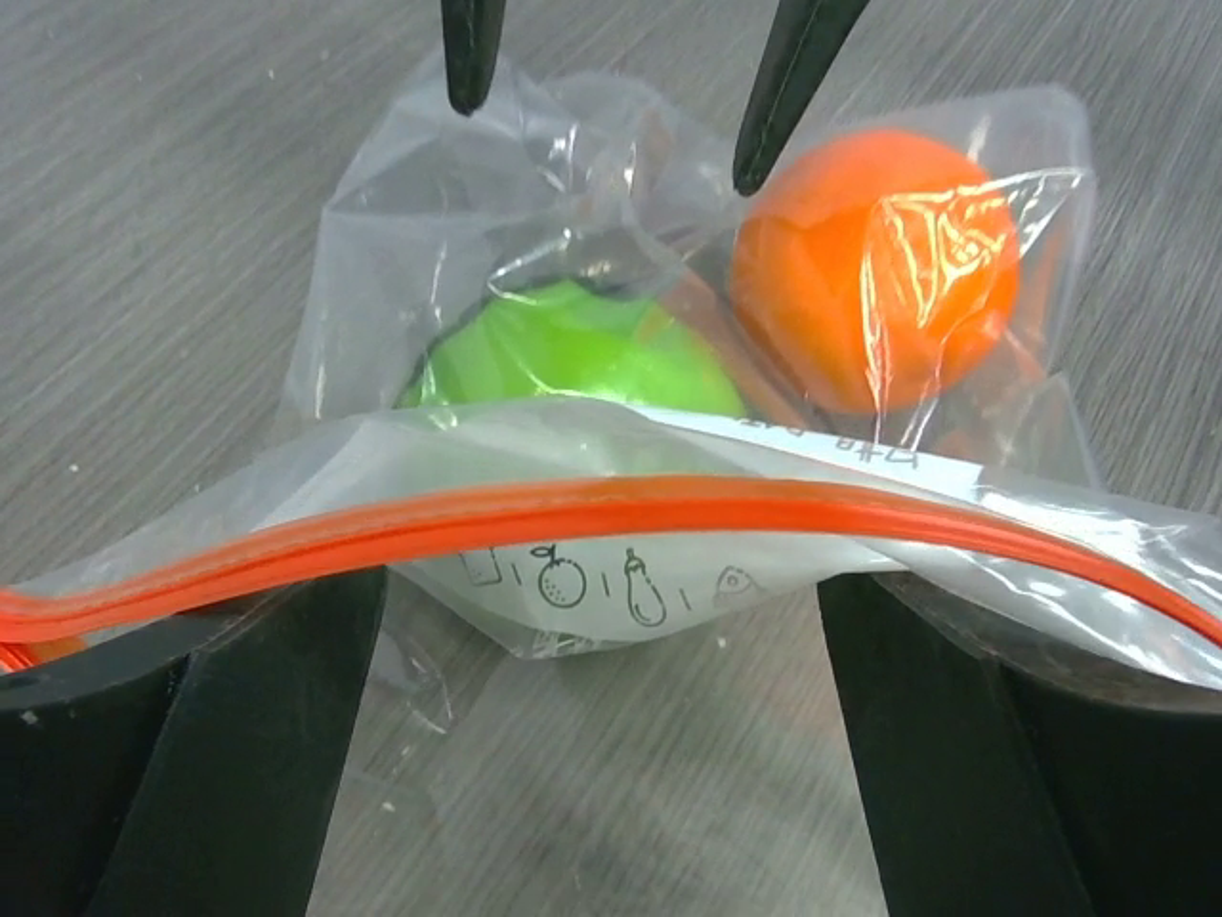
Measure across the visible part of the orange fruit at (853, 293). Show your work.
Real size ≈ 7.3 cm
Edges: (779, 368), (980, 167)
Size in pixels = sqrt((980 - 779)^2 + (368 - 167)^2) = 284 px
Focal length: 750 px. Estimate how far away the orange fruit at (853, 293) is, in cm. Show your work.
Distance from the camera = focal length * real size / size in pixels = 750 * 7.3 / 284 = 19.3 cm
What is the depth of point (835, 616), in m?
0.139
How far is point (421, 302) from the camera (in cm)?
24.1
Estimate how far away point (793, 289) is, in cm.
19.8
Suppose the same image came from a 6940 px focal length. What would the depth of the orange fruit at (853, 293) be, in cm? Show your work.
Distance from the camera = focal length * real size / size in pixels = 6940 * 7.3 / 284 = 178.4 cm
